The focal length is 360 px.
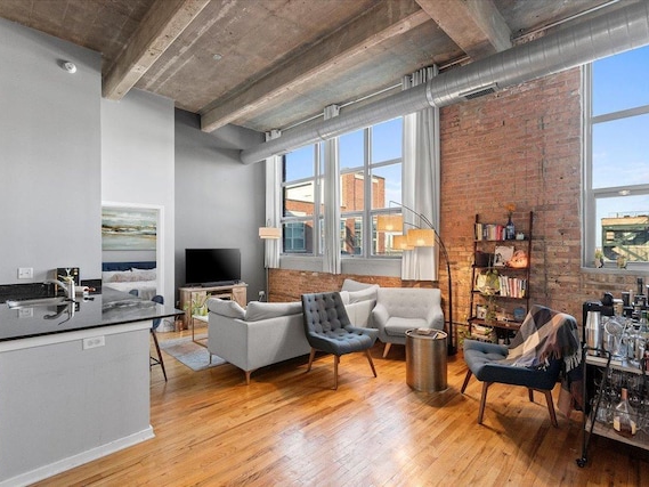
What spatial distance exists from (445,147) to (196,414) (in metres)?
4.55

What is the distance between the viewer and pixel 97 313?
8.77 feet

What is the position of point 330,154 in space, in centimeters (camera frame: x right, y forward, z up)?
(11, 672, 168)

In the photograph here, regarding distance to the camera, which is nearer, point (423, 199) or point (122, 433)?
point (122, 433)

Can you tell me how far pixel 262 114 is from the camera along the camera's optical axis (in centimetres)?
708

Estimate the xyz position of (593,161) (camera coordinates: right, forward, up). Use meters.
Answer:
(3.02, 4.01, 0.92)

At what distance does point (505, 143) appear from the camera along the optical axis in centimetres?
455

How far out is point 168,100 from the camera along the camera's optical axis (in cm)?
608

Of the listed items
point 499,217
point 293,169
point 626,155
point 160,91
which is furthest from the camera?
point 293,169

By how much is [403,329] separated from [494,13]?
3.63 metres

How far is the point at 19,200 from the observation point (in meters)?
3.81

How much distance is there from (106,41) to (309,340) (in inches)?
169

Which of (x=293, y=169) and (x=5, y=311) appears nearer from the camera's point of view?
(x=5, y=311)

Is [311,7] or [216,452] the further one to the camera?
[311,7]

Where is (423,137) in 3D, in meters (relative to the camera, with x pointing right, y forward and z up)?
(1.45, 5.22, 1.55)

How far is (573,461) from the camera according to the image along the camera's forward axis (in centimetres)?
240

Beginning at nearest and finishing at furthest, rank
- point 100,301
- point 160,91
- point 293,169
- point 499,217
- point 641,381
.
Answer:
point 641,381, point 100,301, point 499,217, point 160,91, point 293,169

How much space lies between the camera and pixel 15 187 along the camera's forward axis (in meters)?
3.78

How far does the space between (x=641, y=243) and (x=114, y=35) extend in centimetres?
629

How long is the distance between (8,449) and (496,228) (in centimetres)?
489

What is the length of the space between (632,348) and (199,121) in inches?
283

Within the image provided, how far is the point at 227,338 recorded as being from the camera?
12.9 feet

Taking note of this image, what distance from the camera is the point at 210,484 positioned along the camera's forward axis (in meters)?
2.16
